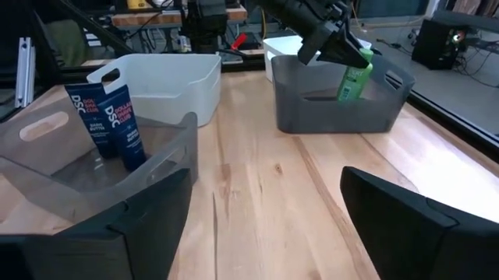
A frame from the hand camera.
Quick sanity check: is the green bottle closer than 33 inches to the end effector tips? Return a boolean. -> True
